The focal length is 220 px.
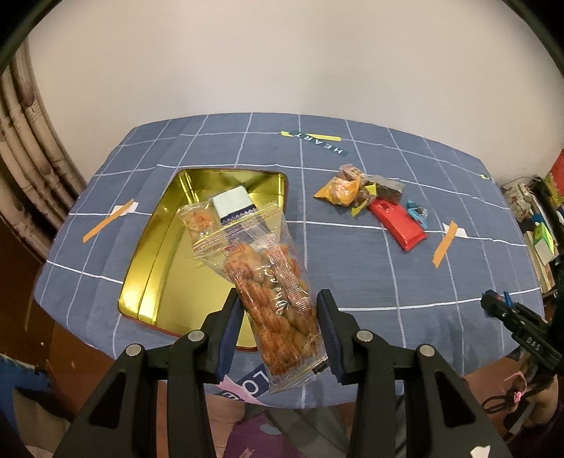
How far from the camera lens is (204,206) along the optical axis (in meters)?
0.31

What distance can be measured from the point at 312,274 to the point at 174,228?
21.1 cm

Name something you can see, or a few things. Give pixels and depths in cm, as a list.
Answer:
- bench [405,282]: 26.4 cm

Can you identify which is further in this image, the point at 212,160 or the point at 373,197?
the point at 212,160

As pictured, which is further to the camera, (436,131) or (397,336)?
(436,131)

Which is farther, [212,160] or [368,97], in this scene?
[368,97]

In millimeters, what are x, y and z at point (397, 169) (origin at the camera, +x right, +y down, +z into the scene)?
(247, -148, 398)

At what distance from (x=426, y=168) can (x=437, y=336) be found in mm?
383

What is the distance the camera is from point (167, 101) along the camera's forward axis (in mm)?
468

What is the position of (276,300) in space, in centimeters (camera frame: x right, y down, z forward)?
(-0.2, 3.1, 10.7)

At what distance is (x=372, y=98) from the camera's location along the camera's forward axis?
441mm

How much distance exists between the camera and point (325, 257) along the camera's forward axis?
0.29m

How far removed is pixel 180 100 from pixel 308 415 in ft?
2.39

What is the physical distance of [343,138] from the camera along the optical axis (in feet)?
1.48

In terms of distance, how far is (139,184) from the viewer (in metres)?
0.36

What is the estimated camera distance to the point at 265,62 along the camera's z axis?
0.39 m

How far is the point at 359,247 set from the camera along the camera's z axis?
11.58 inches

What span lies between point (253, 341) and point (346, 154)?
390 mm
